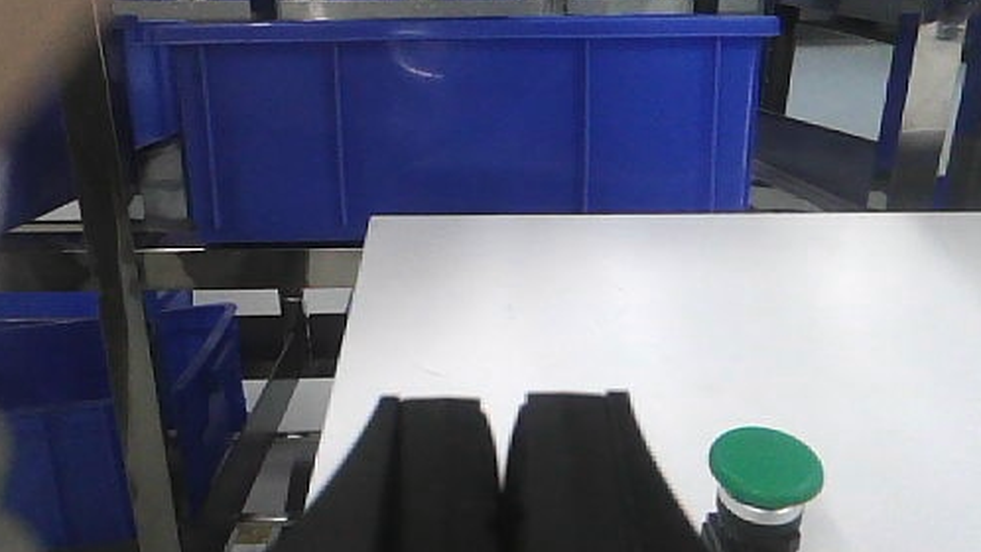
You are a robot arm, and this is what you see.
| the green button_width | 1.4 inches |
